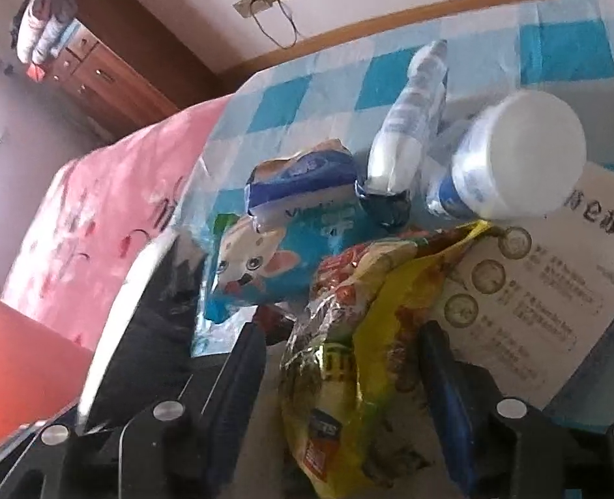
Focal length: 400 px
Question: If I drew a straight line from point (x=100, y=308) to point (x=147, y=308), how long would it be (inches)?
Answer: 22.8 in.

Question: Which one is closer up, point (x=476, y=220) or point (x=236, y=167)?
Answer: Point (x=476, y=220).

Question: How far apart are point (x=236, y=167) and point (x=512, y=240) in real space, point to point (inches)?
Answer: 9.5 in.

